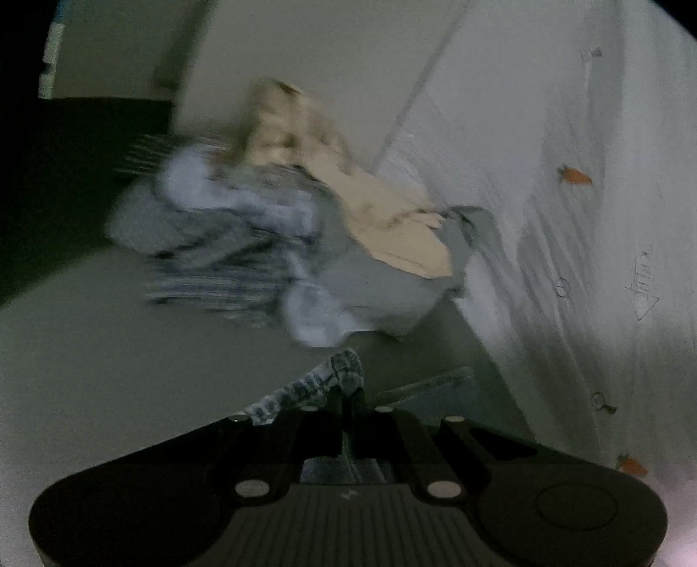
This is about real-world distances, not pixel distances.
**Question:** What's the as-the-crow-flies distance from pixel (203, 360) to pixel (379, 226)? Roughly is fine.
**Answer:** roughly 29 cm

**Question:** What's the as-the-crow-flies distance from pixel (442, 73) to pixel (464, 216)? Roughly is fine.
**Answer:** roughly 29 cm

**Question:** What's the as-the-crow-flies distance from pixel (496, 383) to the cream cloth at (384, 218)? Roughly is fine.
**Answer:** roughly 34 cm

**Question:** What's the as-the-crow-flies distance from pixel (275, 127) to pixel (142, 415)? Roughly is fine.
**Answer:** roughly 36 cm

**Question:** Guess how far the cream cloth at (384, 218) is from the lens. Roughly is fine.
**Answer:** roughly 44 cm

